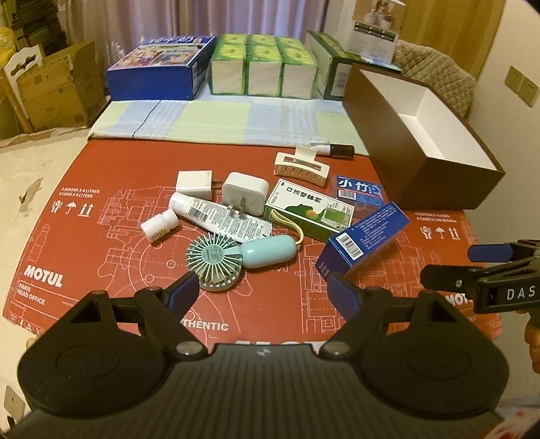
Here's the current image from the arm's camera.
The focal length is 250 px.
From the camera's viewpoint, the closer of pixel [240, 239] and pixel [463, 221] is pixel [240, 239].
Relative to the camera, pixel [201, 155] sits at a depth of 416 mm.
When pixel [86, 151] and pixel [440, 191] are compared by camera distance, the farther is pixel [86, 151].
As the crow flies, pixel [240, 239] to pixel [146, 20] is 1628 mm.
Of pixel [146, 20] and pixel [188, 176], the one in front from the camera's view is pixel [188, 176].
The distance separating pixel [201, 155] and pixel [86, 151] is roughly 252 mm.
